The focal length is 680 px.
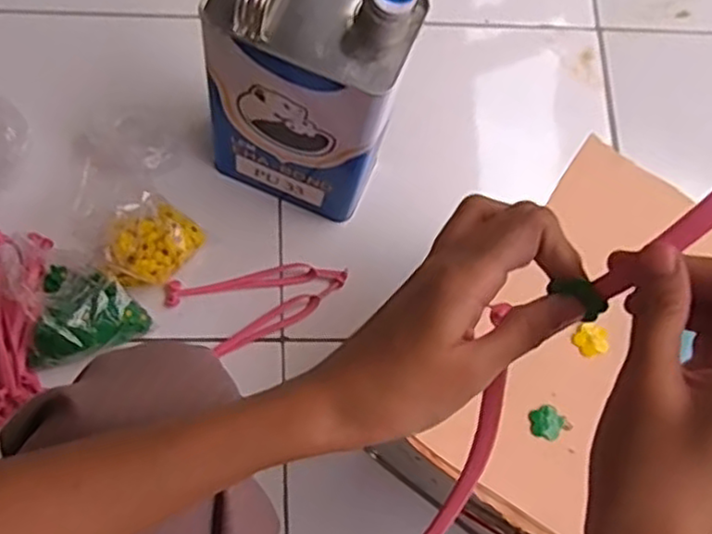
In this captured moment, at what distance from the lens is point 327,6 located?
1.913 feet

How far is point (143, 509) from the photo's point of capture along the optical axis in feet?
0.86

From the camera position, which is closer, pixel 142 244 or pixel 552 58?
pixel 142 244

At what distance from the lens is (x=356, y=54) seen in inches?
22.26

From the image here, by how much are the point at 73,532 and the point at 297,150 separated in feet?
1.53

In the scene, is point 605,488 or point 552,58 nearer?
point 605,488

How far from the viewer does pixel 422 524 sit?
0.65m

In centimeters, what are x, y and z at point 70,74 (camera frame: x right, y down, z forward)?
(-33.2, -21.8, 78.8)

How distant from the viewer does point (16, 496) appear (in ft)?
0.82

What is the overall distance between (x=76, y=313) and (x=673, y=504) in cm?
55.3

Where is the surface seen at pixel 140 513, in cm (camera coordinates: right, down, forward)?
(-9.0, 10.2, 26.2)

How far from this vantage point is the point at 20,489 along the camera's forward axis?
25.3 centimetres

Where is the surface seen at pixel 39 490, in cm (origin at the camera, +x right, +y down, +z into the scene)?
(-12.9, 9.0, 25.4)

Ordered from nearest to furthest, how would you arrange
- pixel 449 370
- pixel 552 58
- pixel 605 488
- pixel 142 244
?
pixel 605 488 < pixel 449 370 < pixel 142 244 < pixel 552 58

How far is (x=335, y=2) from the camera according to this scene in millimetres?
583

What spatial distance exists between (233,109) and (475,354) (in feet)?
1.48

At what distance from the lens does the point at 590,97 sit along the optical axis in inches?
34.10

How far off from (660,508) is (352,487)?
0.47 metres

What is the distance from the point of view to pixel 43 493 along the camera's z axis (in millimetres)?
253

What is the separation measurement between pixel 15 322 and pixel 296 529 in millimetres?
344

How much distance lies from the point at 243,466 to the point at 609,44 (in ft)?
2.61

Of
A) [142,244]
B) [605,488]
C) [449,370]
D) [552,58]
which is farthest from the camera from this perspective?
[552,58]
